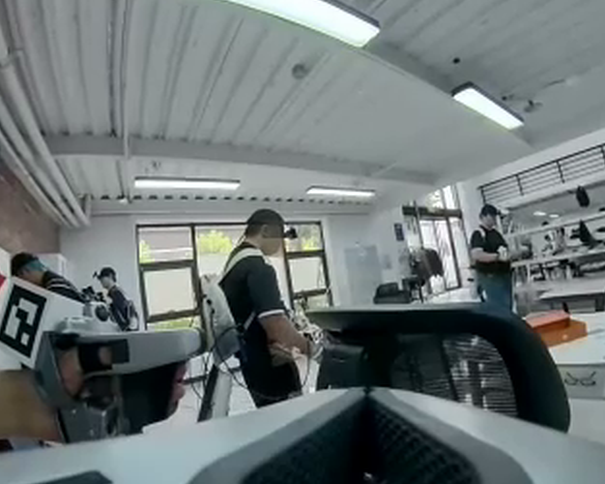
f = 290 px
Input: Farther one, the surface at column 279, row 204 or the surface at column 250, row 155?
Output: surface at column 279, row 204
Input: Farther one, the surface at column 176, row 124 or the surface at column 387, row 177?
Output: surface at column 387, row 177
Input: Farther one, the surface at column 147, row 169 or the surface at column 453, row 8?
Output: surface at column 147, row 169
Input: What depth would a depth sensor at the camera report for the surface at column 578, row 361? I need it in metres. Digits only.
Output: 0.65
